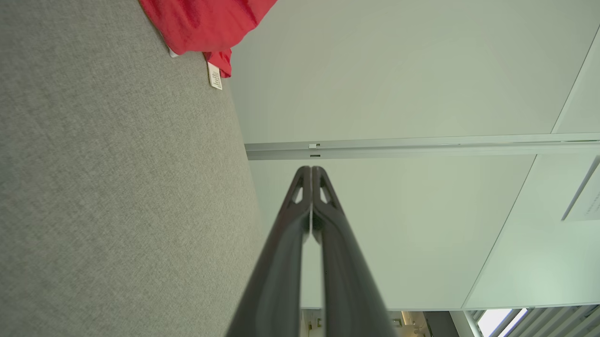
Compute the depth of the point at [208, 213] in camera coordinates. 11 inches.
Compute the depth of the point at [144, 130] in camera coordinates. 7 inches.
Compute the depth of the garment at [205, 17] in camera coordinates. 8 inches.
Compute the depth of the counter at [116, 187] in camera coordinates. 6 inches.
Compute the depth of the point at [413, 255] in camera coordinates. 39 inches.
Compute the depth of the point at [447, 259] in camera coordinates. 39 inches.
